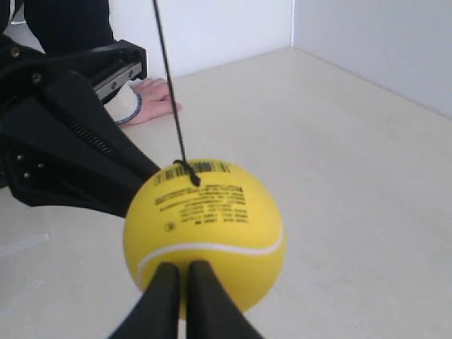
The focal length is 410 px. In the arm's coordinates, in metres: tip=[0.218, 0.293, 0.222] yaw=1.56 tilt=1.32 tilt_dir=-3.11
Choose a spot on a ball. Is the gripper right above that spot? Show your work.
Ball: at (204, 224)
Going straight down, the gripper lands at: (184, 288)
Error right in the image ≈ 0.008 m
Error up in the image ≈ 0.008 m
Image right, in the arm's axes = (cos(yaw), sin(yaw)) = (cos(1.56), sin(1.56)) = (0.011, 1.000)
Image up, in the arm's axes = (-sin(yaw), cos(yaw)) = (-1.000, 0.011)
Move = error right × image right + error up × image up = 0.008 × (0.011, 1.000) + 0.008 × (-1.000, 0.011) = (-0.008, 0.008) m
Target = tip + move = (0.218, 0.293) + (-0.008, 0.008) = (0.210, 0.301) m
Distance to move = √((-0.008)² + 0.008²) = 0.011 m
Lined up (within 0.02 m)? 0.011 < 0.02, so yes
